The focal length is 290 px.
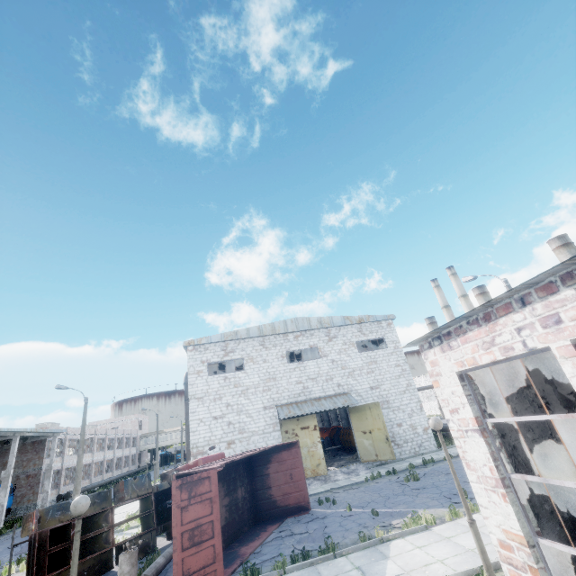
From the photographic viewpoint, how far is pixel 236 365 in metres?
32.1

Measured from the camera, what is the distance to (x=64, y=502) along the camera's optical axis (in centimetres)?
1119

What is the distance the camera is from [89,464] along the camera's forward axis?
45000 millimetres

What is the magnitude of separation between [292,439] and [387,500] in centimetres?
905

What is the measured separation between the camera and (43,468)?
33938 mm

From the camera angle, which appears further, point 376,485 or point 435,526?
point 376,485

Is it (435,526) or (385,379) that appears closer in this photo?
(435,526)

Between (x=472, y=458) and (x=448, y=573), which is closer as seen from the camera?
(x=472, y=458)

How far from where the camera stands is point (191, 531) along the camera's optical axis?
8.26 metres

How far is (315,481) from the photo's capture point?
19.5 meters

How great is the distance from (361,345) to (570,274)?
31.5 metres

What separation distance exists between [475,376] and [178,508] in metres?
8.63

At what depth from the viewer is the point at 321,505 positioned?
14.5m

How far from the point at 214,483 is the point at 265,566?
129 inches

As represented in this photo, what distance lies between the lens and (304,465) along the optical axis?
20281 mm

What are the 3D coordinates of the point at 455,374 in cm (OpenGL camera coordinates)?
(296, -153, -507)

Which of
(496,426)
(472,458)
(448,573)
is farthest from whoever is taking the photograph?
(448,573)

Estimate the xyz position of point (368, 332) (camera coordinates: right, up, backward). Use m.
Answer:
(7.37, -4.08, -26.36)

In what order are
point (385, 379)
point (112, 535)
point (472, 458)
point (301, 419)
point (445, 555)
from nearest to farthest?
point (472, 458), point (445, 555), point (112, 535), point (301, 419), point (385, 379)

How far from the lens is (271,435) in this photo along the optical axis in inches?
842

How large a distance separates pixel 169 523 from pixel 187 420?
42.6 feet

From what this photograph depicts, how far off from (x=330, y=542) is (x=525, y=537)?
836 centimetres

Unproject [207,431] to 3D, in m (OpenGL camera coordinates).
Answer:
(-5.83, -10.39, -20.84)
